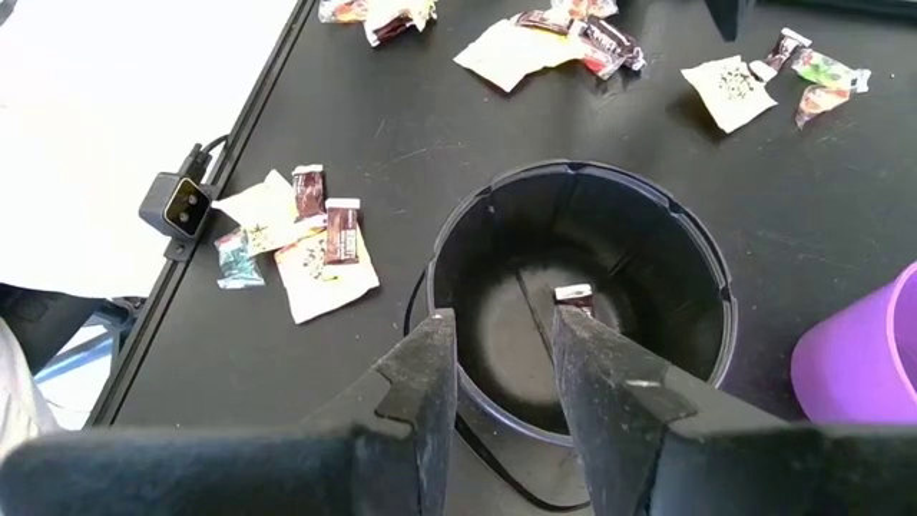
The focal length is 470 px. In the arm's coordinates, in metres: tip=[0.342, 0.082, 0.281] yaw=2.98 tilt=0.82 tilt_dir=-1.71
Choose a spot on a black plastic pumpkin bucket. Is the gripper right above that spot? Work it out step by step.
Black plastic pumpkin bucket: at (641, 247)
Where the gripper would land: (485, 418)
Error right in the image ≈ 0.120 m
Error up in the image ≈ 0.127 m
Image right, in the arm's axes = (cos(yaw), sin(yaw)) = (cos(2.98), sin(2.98)) = (-0.987, 0.161)
Image up, in the arm's axes = (-sin(yaw), cos(yaw)) = (-0.161, -0.987)
Move = error right · image right + error up · image up = 0.120 · (-0.987, 0.161) + 0.127 · (-0.161, -0.987) = (-0.139, -0.106) m
Goal = tip + move = (0.342, 0.082) + (-0.139, -0.106) = (0.203, -0.024) m
Distance to move = √((-0.139)² + (-0.106)²) = 0.175 m
Lined up (within 0.02 m)? 0.175 ≥ 0.02, so no
